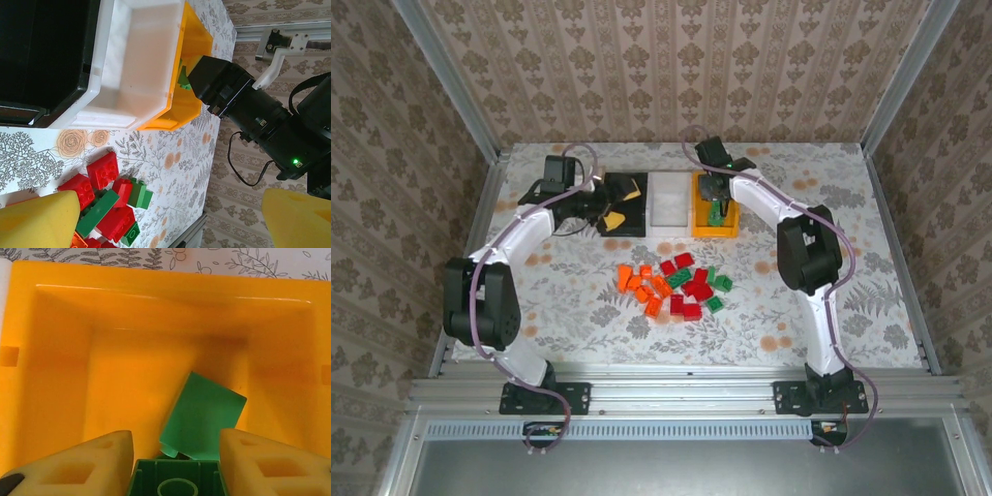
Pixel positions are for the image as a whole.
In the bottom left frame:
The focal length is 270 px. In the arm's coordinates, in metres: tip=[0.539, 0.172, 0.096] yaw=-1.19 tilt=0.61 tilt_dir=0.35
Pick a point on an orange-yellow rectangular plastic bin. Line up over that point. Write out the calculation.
Orange-yellow rectangular plastic bin: at (52, 380)
Going straight down, the gripper lands at: (173, 426)
Offset right in the image ≈ -0.050 m
Offset up in the image ≈ 0.022 m
Image right, in the arm's axes = (cos(yaw), sin(yaw)) = (cos(-1.19), sin(-1.19)) = (0.372, -0.928)
Image up, in the arm's axes = (-sin(yaw), cos(yaw)) = (0.928, 0.372)
Move = offset right × image right + offset up × image up = -0.050 × (0.372, -0.928) + 0.022 × (0.928, 0.372) = (0.002, 0.055) m
Goal = tip + move = (0.539, 0.172) + (0.002, 0.055) = (0.541, 0.227) m
Length of the move = √(0.002² + 0.055²) = 0.055 m
Already lined up (within 0.02 m)? 0.055 ≥ 0.02, so no
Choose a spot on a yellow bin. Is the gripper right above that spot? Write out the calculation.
Yellow bin: at (59, 346)
Going straight down, the gripper lands at: (173, 426)
Offset right in the image ≈ -0.050 m
Offset up in the image ≈ 0.037 m
Image right, in the arm's axes = (cos(yaw), sin(yaw)) = (cos(-1.19), sin(-1.19)) = (0.372, -0.928)
Image up, in the arm's axes = (-sin(yaw), cos(yaw)) = (0.928, 0.372)
Move = offset right × image right + offset up × image up = -0.050 × (0.372, -0.928) + 0.037 × (0.928, 0.372) = (0.016, 0.060) m
Goal = tip + move = (0.539, 0.172) + (0.016, 0.060) = (0.555, 0.232) m
Length of the move = √(0.016² + 0.060²) = 0.062 m
Lined up (within 0.02 m)? 0.062 ≥ 0.02, so no
